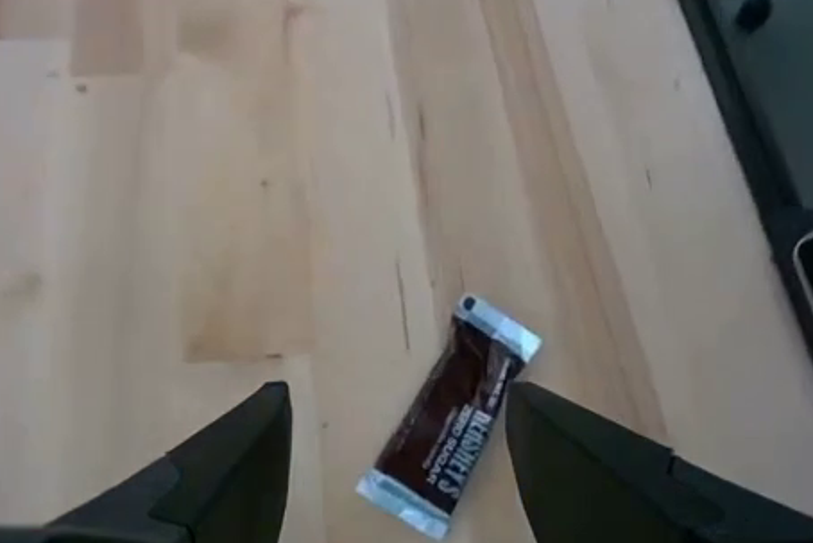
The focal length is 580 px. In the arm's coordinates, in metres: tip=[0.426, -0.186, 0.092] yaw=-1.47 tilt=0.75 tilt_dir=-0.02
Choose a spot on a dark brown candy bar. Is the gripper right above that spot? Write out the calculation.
Dark brown candy bar: pixel (412, 484)
Spot straight below the gripper: (352, 466)
Gap right in the image ≈ 0.018 m
Gap up in the image ≈ -0.006 m
Image right, in the arm's axes = (cos(yaw), sin(yaw)) = (cos(-1.47), sin(-1.47)) = (0.101, -0.995)
Image up, in the arm's axes = (-sin(yaw), cos(yaw)) = (0.995, 0.101)
Move = gap right × image right + gap up × image up = 0.018 × (0.101, -0.995) + (-0.006) × (0.995, 0.101) = (-0.004, -0.019) m
Target = tip + move = (0.426, -0.186) + (-0.004, -0.019) = (0.422, -0.205) m
Distance to move = √((-0.004)² + (-0.019)²) = 0.019 m
Lined up (within 0.02 m)? 0.019 < 0.02, so yes
